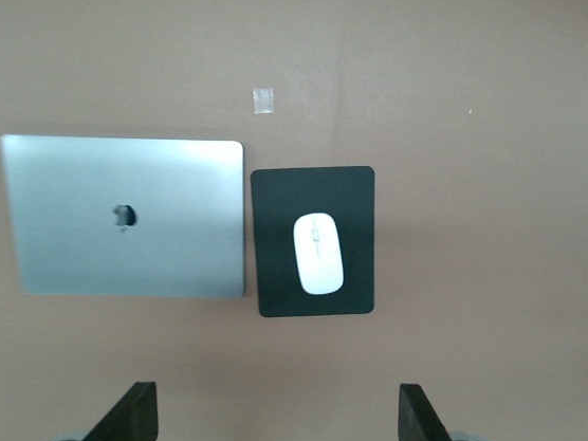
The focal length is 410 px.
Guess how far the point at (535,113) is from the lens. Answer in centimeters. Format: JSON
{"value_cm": 52.5}
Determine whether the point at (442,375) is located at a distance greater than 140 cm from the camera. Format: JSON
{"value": false}
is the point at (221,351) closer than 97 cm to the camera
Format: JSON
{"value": true}
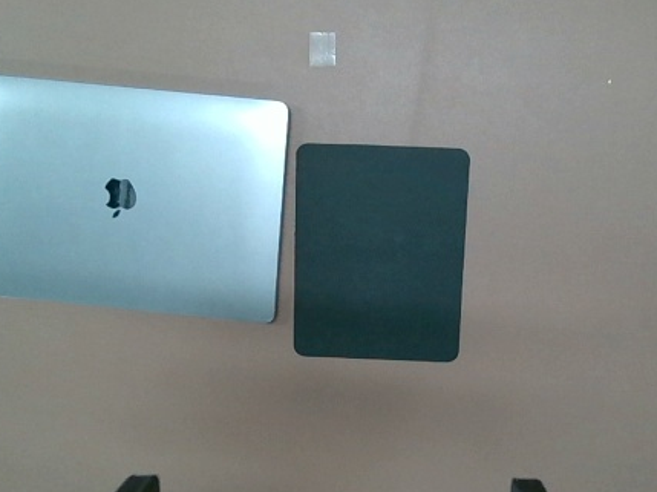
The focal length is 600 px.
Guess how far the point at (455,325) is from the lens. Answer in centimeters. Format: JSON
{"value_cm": 57.1}
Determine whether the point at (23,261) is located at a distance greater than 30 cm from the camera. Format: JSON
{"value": true}
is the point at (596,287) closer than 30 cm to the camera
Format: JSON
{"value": false}
